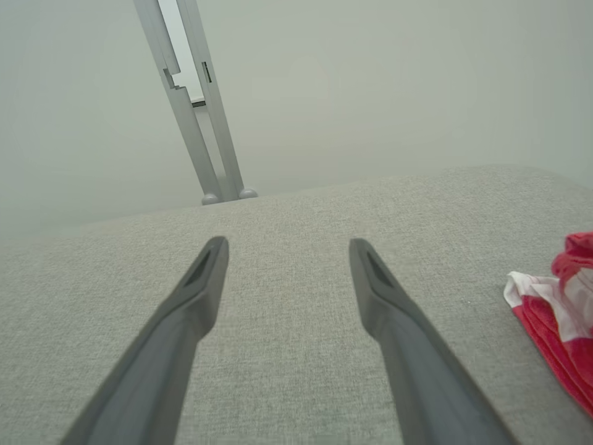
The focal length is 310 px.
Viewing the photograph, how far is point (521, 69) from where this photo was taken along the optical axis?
58.1 centimetres

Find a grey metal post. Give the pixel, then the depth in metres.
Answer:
(197, 105), 0.586 metres

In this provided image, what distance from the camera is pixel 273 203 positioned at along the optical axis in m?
0.358

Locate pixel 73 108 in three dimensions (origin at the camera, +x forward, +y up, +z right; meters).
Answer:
(0.556, 0.223, -0.436)

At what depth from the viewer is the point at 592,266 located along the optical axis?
0.455ft

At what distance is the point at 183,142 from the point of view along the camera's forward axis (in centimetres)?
62.0

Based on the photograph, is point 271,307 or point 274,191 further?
point 274,191

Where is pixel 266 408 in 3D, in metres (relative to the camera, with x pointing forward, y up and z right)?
(0.164, -0.101, -0.017)

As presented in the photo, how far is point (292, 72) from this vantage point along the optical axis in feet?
1.821

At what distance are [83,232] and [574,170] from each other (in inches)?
38.46

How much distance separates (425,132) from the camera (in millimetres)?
634

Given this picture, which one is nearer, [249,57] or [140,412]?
[140,412]

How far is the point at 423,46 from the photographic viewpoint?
54.7 centimetres

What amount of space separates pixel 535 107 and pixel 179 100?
0.704 m

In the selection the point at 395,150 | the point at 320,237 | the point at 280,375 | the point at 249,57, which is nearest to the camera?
the point at 280,375

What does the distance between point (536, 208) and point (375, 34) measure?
0.402 metres

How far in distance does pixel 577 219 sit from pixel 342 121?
420mm

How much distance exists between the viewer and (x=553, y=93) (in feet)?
2.007
